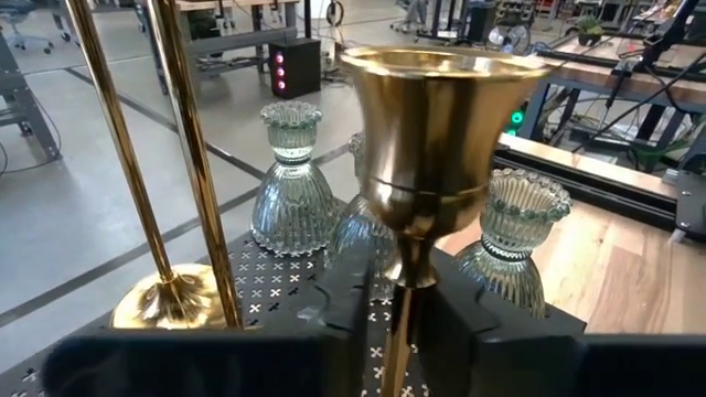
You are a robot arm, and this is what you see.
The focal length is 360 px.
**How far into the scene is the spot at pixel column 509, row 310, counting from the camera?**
0.06 m

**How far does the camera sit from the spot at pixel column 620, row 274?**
0.44 m

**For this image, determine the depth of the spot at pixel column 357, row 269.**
0.08 m

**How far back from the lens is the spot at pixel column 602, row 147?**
2.04 m

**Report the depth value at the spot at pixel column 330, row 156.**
2.45 m

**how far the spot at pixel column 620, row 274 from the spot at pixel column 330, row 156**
2.12 m

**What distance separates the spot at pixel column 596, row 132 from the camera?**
2.12 m

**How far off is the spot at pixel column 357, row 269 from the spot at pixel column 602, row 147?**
2.45 m

